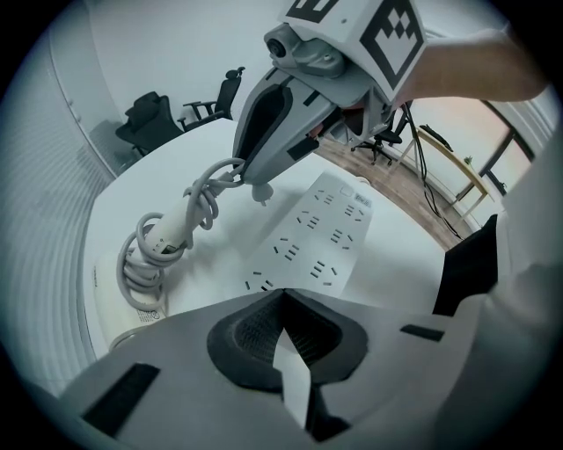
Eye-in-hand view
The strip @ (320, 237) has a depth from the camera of 13.3 cm.
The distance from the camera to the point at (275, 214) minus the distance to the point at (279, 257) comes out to 7.3 cm.
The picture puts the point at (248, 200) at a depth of 20.7 cm.
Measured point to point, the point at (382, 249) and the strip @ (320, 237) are 11.8 cm apart.
